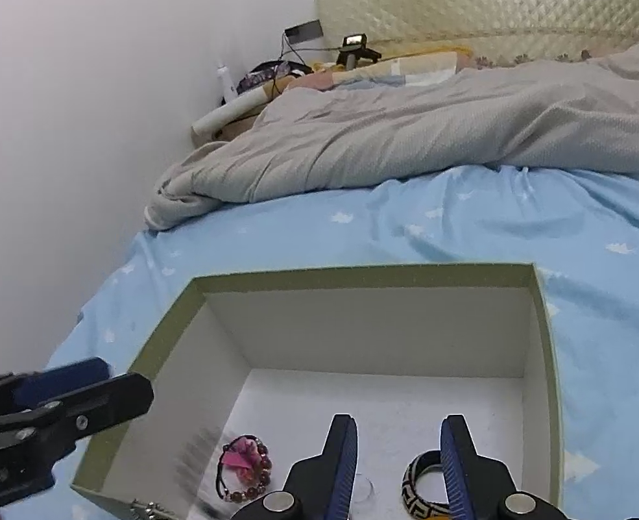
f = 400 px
How far is it from the surface at (362, 52) over to the surface at (468, 228)? Measured point to point, the surface at (362, 52) and the surface at (468, 228) are 116.0 centimetres apart.
Please compute the straight-line distance between the surface at (128, 335) and the surface at (516, 395). As the crow flies, the surface at (128, 335) to the surface at (516, 395) is 45.0 centimetres.
Could you work out the distance between the surface at (428, 423) and the surface at (520, 508)? In the real scene, the surface at (428, 423) and the surface at (520, 508) are separated by 19.9 centimetres, point to point.
